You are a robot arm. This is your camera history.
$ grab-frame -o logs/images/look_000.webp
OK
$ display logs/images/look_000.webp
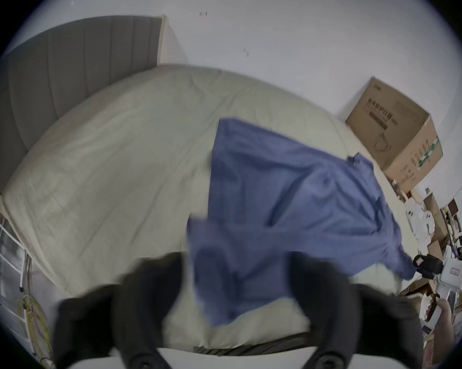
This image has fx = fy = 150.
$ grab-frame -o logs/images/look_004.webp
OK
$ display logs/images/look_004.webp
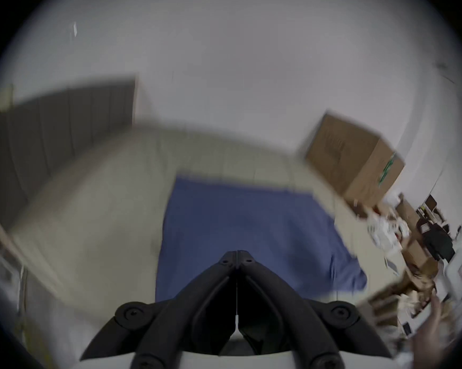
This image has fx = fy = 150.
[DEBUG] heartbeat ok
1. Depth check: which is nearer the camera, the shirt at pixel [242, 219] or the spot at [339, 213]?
the shirt at pixel [242, 219]
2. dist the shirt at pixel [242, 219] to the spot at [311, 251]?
24.0 cm
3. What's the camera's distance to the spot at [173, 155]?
62.9 cm
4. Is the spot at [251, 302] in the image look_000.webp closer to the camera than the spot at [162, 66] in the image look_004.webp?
yep
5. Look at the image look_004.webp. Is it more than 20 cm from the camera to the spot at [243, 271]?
nope
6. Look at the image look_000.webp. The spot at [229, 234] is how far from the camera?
18.9 cm
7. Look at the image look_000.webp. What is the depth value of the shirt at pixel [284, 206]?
23.8 cm
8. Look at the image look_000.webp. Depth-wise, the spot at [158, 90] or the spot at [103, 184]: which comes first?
the spot at [103, 184]
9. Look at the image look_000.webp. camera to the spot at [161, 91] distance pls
43.7 cm
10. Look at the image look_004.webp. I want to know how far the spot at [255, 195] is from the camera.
54.6 cm
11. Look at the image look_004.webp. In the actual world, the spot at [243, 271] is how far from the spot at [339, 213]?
78.5 cm
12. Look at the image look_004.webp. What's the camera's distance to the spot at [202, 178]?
54.2 cm
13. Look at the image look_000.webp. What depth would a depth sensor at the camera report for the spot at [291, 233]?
21.4 cm
